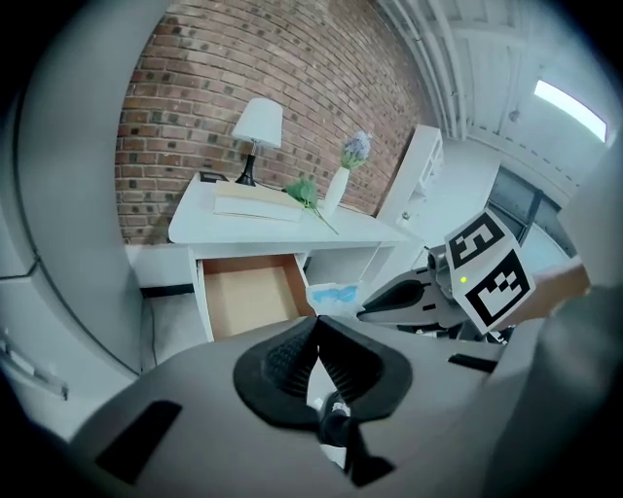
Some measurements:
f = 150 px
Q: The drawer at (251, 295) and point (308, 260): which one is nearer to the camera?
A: the drawer at (251, 295)
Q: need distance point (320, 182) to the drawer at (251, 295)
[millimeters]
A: 906 mm
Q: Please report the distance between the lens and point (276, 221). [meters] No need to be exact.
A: 0.36 m
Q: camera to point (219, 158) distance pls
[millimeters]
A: 574 mm
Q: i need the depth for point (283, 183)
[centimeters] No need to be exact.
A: 87 cm
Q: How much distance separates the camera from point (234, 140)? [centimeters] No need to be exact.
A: 57 cm
